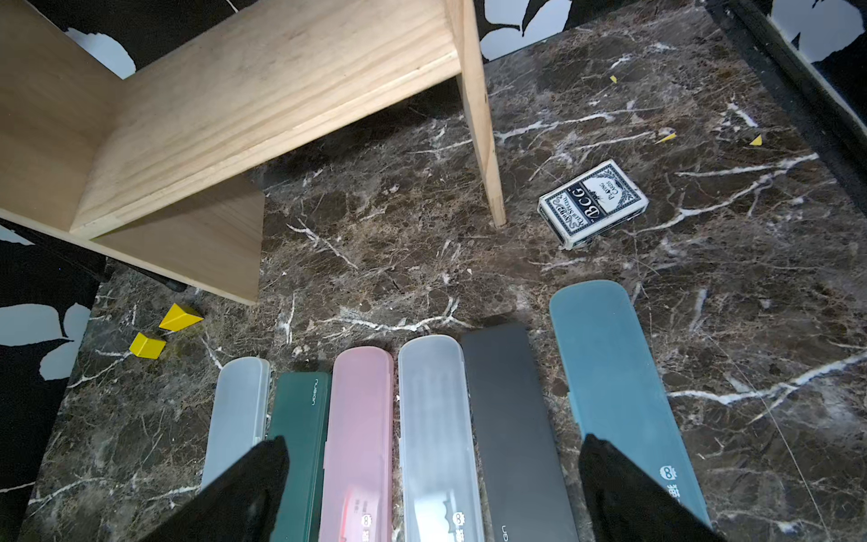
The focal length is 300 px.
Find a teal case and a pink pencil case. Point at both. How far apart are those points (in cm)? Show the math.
Teal case: at (621, 411), depth ~ 27.0 cm
Pink pencil case: at (356, 488), depth ~ 31.8 cm
Difference in the image plane ~ 26.4 cm
Depth difference = 31.8 - 27.0 = 4.8 cm
Total distance = sqrt(difference in the image plane**2 + depth difference**2) = sqrt(26.4**2 + 4.8**2) = 26.8 cm
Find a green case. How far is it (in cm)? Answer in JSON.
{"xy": [299, 416], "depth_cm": 35.8}
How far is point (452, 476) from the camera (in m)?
0.304
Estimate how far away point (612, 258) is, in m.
0.330
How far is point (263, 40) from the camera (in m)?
0.287
